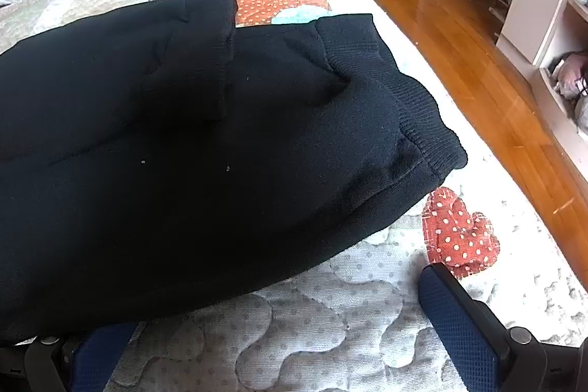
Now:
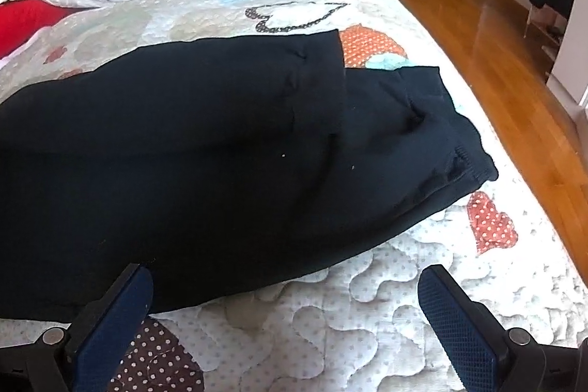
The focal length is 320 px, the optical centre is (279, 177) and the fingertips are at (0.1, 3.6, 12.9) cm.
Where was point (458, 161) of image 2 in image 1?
[405, 144]
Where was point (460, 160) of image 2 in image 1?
[408, 143]
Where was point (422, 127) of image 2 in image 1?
[348, 95]
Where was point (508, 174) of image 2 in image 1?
[478, 152]
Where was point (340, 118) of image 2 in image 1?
[231, 94]
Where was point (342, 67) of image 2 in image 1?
[231, 26]
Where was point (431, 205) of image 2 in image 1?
[372, 214]
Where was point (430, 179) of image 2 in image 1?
[364, 177]
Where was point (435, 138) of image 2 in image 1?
[369, 111]
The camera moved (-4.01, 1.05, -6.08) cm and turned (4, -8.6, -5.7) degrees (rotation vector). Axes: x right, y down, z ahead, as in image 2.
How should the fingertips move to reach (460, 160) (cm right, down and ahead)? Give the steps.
Match in image 1: (408, 143)
Lens distortion: too large to triangulate
Depth by eye: about 16.8 cm
Right of the camera: about 10.7 cm
Down from the camera: about -1.0 cm
From the fingertips = (right, down, depth) - fingertips = (10.7, -1.0, 16.8) - (0.1, 3.6, 12.9) = (10.6, -4.6, 3.9) cm
Between the fingers? no
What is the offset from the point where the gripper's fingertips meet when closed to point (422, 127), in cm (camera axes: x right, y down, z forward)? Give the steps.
Match in image 1: (348, 95)
Lens distortion: too large to triangulate
Depth by eye: about 18.1 cm
Right of the camera: about 8.8 cm
Down from the camera: about -3.1 cm
From the fingertips = (right, down, depth) - fingertips = (8.8, -3.1, 18.1) - (0.1, 3.6, 12.9) = (8.7, -6.7, 5.2) cm
Between the fingers? no
